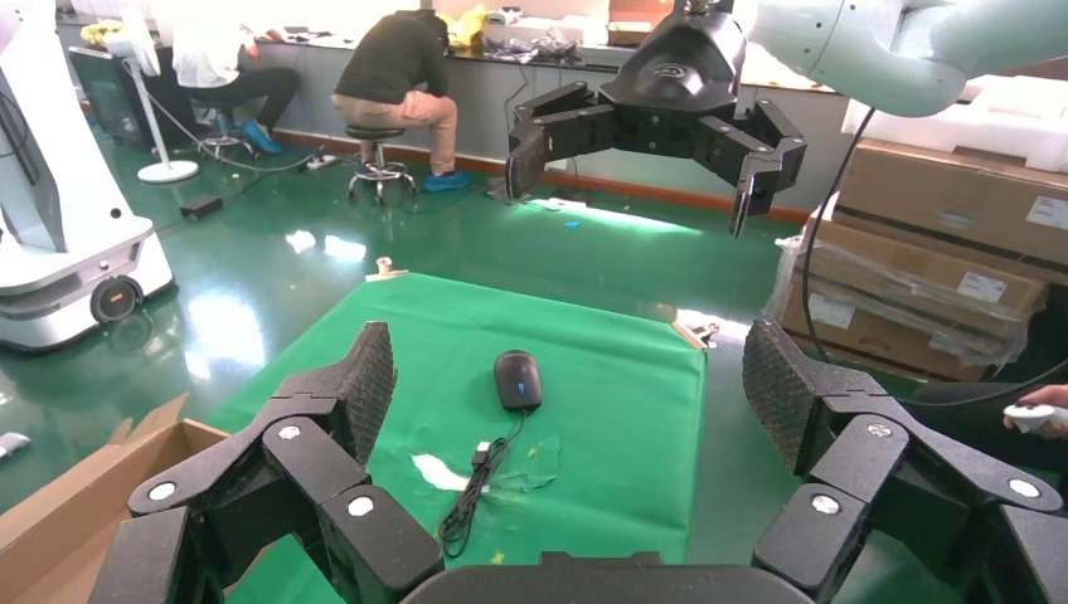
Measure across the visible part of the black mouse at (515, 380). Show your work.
Actual size ≈ 6.1 cm
Opposite edges: (497, 384), (540, 377)
Size in pixels = √((540 − 497)² + (384 − 377)²) = 44 px
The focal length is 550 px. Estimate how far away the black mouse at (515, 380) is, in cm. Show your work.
Depth = focal length × actual size ÷ size in pixels = 550 × 6.1 ÷ 44 = 76.2 cm
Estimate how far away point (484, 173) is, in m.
4.39
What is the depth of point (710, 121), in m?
0.32
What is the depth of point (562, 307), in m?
0.96
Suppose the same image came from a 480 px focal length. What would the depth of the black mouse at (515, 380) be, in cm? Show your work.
Depth = focal length × actual size ÷ size in pixels = 480 × 6.1 ÷ 44 = 66.5 cm
